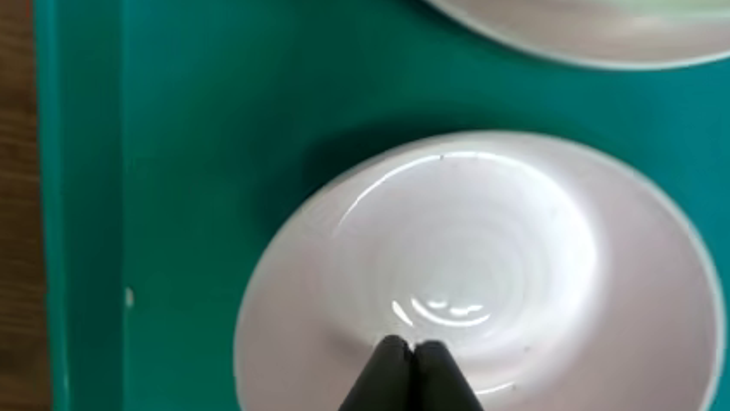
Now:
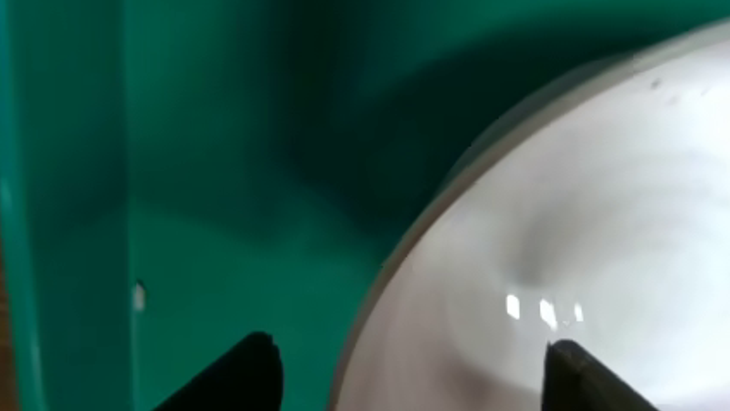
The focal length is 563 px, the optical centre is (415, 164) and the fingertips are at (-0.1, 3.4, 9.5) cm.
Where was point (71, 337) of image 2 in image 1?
[86, 323]
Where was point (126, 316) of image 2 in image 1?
[121, 311]
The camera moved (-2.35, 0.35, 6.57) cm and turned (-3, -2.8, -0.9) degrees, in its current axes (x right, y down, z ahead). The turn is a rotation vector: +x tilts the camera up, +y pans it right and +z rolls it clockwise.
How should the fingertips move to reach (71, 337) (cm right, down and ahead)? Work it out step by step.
Match in image 1: (86, 323)
Lens distortion: small
Corrected for the turn = (86, 323) rotated by (3, 2.8, 0.9) degrees = (124, 283)
Disparity in y = 283 - 337 = -54 px
Pixels from centre = 283 - 164 = 119 px
Depth = (focal length * move down - pixels from centre * move ahead) / disparity = (563 * 0.35 - 119 * 6.57) / (-54) = (197.05 - 781.83) / (-54) = -584.78 / (-54) = 10.8 cm
Right of the camera = (x - centre x) * depth / focal length = (71 - 415) * 10.8 / 563 = -6.6 cm
Down from the camera = (y - centre y) * depth / focal length = (337 - 164) * 10.8 / 563 = 3.3 cm
From the fingertips = (right, down, depth) - fingertips = (-6.6, 3.3, 10.8) - (-0.1, 3.4, 9.5) = (-6.5, -0.1, 1.3) cm
Between the fingers? no
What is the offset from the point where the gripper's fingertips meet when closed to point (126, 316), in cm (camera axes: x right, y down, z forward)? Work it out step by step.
Match in image 1: (121, 311)
Lens distortion: small
Corrected for the turn = (121, 311) rotated by (3, 2.8, 0.9) degrees = (156, 273)
Disparity in y = 273 - 316 = -43 px
Pixels from centre = 273 - 164 = 109 px
Depth = (focal length * move down - pixels from centre * move ahead) / disparity = (563 * 0.35 - 109 * 6.57) / (-43) = (197.05 - 716.13) / (-43) = -519.08 / (-43) = 12.1 cm
Right of the camera = (x - centre x) * depth / focal length = (126 - 415) * 12.1 / 563 = -6.2 cm
Down from the camera = (y - centre y) * depth / focal length = (316 - 164) * 12.1 / 563 = 3.3 cm
From the fingertips = (right, down, depth) - fingertips = (-6.2, 3.3, 12.1) - (-0.1, 3.4, 9.5) = (-6.1, -0.1, 2.6) cm
Between the fingers? no
